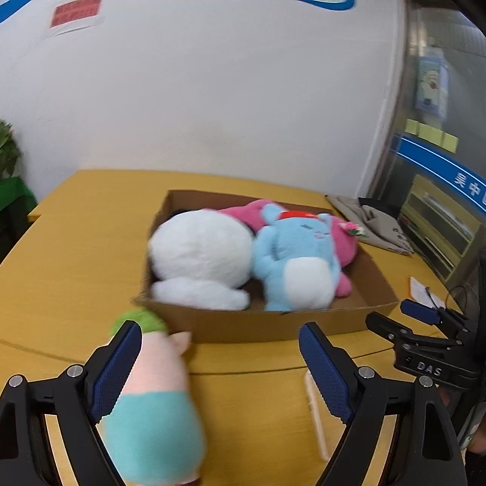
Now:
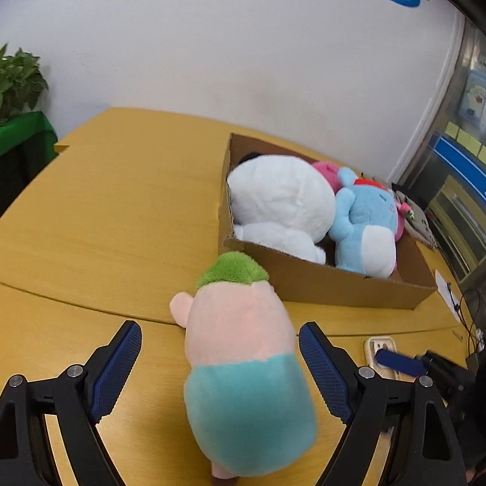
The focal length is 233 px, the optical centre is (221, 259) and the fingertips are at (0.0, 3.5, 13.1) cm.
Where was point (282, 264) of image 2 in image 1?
[183, 315]
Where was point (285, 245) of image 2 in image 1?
[195, 295]
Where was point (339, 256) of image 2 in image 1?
[267, 294]
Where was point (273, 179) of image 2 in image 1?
[176, 238]
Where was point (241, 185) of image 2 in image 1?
[155, 247]
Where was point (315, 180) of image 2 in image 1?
[219, 230]
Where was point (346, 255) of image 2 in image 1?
[271, 293]
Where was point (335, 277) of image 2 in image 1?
[247, 318]
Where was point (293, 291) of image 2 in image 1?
[203, 335]
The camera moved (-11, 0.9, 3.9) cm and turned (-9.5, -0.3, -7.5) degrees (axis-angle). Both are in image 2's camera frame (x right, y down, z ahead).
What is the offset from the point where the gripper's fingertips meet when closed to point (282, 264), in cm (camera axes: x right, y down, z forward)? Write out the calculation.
Match in image 1: (183, 315)
Lens distortion: small
With the camera's turn undone = (183, 315) rotated by (9.5, 0.3, 7.5) degrees = (181, 270)
Shift in x = 181 - 282 = -101 px
Pixels from centre = 181 - 221 = -40 px
Depth = (focal length * move right - pixels from centre * move ahead) / shift = (233 * (-11) - (-40) * 3.9) / (-101) = (-2563 - (-156)) / (-101) = -2407 / (-101) = 23.8 cm
Right of the camera: about 6.4 cm
Down from the camera: about 0.6 cm
Offset = (right, down, depth) - fingertips = (6.4, 0.6, 23.8) - (0.0, 3.5, 13.1) = (6.4, -2.9, 10.7) cm
Between the fingers? no
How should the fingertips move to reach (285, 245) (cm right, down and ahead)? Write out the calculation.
Match in image 1: (195, 295)
Lens distortion: small
With the camera's turn undone = (195, 295) rotated by (9.5, 0.3, 7.5) degrees = (195, 253)
Shift in x = 195 - 285 = -90 px
Pixels from centre = 195 - 221 = -26 px
Depth = (focal length * move right - pixels from centre * move ahead) / shift = (233 * (-11) - (-26) * 3.9) / (-90) = (-2563 - (-101.4)) / (-90) = -2461.6 / (-90) = 27.4 cm
Right of the camera: about 7.7 cm
Down from the camera: about -1.7 cm
Offset = (right, down, depth) - fingertips = (7.7, -1.7, 27.4) - (0.0, 3.5, 13.1) = (7.7, -5.2, 14.3) cm
Between the fingers? no
